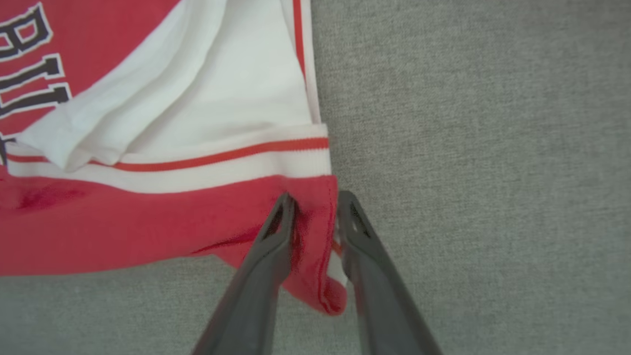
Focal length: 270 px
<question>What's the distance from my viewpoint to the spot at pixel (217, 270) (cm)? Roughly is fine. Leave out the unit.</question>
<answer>13</answer>
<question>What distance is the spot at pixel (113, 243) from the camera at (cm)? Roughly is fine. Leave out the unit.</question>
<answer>12</answer>
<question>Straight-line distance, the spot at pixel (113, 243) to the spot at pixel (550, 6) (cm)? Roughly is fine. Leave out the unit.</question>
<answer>22</answer>
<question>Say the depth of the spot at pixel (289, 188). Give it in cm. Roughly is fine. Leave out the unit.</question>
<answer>10</answer>
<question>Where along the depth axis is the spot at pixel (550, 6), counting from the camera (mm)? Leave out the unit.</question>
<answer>116</answer>
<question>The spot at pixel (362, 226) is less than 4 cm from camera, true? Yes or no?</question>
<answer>no</answer>
